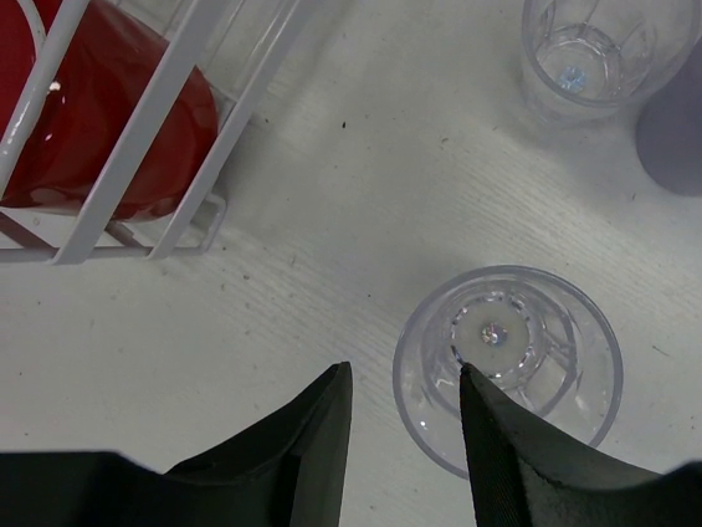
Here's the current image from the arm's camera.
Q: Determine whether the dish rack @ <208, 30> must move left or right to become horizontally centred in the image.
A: right
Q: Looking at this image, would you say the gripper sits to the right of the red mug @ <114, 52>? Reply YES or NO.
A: YES
